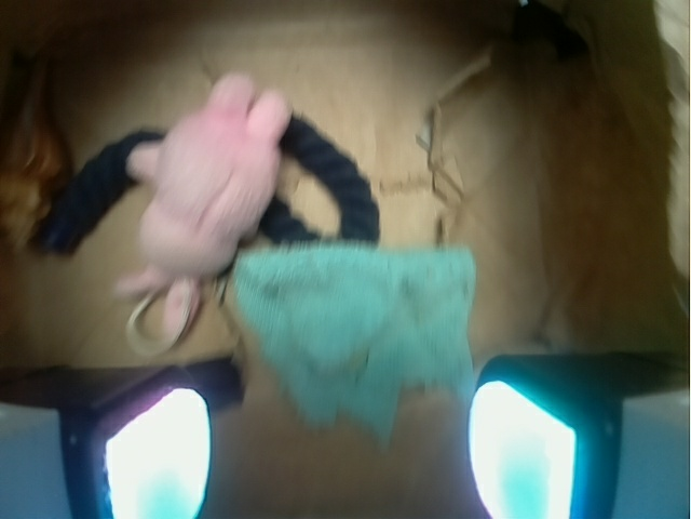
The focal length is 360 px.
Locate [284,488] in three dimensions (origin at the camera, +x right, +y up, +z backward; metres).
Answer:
(-0.020, -0.103, -0.159)

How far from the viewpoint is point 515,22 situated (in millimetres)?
149

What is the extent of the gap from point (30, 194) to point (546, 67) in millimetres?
220

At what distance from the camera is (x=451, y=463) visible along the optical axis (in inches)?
6.45

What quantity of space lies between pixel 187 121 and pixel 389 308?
3.96 inches

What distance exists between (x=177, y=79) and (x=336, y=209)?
0.090 meters

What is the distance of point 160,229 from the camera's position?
0.116m

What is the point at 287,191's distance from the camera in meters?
0.158

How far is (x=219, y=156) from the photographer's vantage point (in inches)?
4.33

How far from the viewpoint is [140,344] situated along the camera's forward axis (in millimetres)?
148

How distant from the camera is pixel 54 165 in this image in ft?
0.441

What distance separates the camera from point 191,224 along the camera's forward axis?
115mm

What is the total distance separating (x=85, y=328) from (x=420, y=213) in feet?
0.516

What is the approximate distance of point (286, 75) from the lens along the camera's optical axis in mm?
155

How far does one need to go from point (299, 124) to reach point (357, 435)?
0.454 feet

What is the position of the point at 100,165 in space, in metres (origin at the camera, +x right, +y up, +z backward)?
(-0.091, 0.039, -0.137)

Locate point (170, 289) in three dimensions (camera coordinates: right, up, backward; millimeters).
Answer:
(-62, -10, -138)

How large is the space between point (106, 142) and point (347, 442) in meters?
0.171
